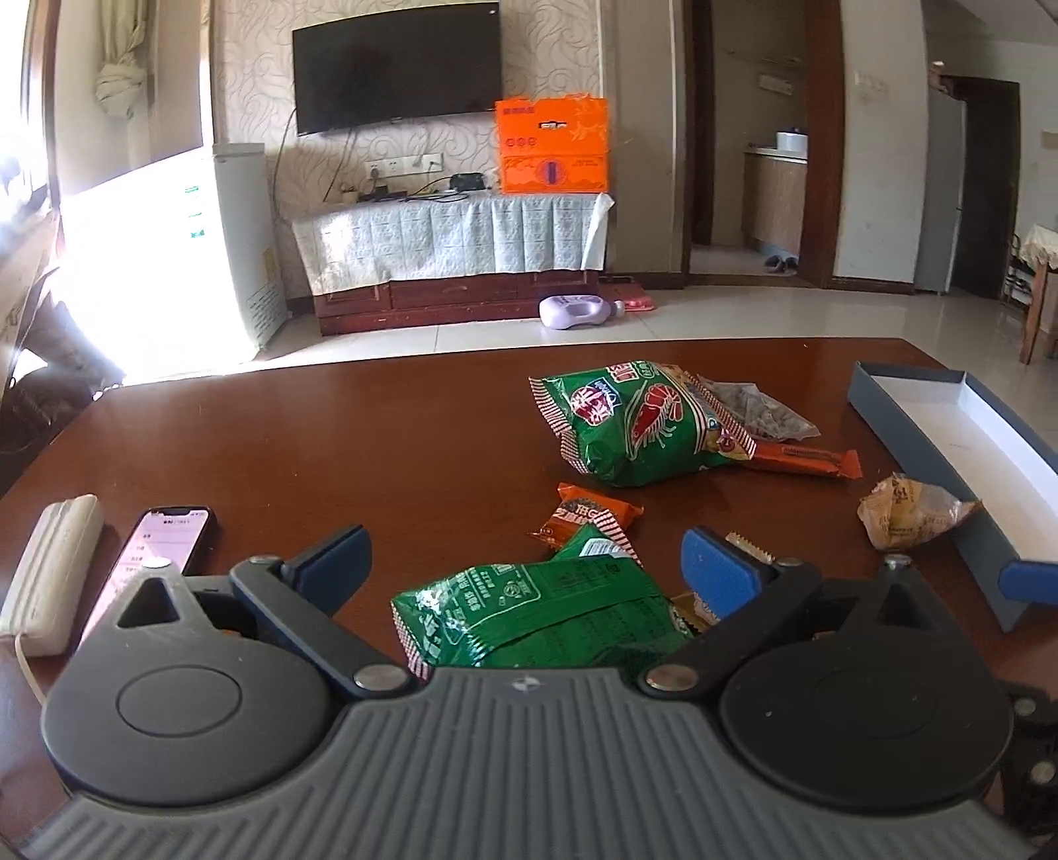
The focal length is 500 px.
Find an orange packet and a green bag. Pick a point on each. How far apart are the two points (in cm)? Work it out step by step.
Orange packet: pixel (582, 503), depth ≈ 30.5 cm
Green bag: pixel (637, 422), depth ≈ 33.7 cm
Offset in the image plane ≈ 6.5 cm
Depth offset = 33.7 - 30.5 = 3.2 cm
Distance = √(offset in the image plane² + depth offset²) = √(6.5² + 3.2²) = 7.2 cm
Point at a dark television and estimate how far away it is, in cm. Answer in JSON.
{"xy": [431, 61], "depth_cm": 170.8}
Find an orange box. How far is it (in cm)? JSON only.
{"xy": [523, 174], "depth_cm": 171.9}
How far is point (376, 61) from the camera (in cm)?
167.0
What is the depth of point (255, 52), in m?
1.59
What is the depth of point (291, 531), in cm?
31.6
